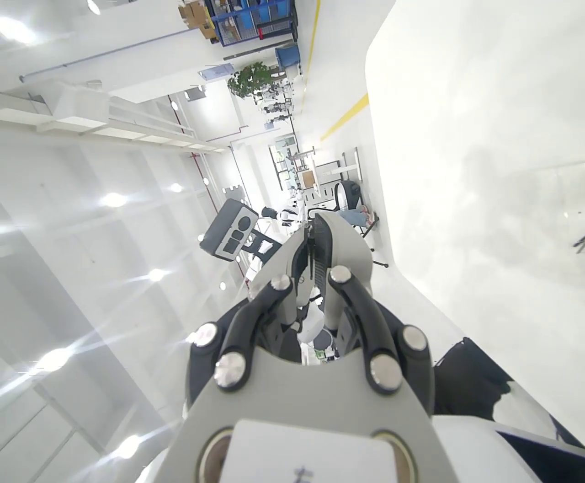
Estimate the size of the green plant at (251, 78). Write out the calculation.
True size ≈ 104.0 cm
Edges: (231, 91), (268, 69)
Apparent size = √((268 − 231)² + (91 − 69)²) = 43 px
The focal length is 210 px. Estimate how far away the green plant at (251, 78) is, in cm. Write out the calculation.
Depth = focal length × true size ÷ apparent size = 210 × 104.0 ÷ 43 = 507.9 cm
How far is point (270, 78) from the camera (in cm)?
476.7
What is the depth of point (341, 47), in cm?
237.3
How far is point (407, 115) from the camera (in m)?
0.39
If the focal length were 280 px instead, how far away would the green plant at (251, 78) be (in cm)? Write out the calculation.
Depth = focal length × true size ÷ apparent size = 280 × 104.0 ÷ 43 = 677.2 cm
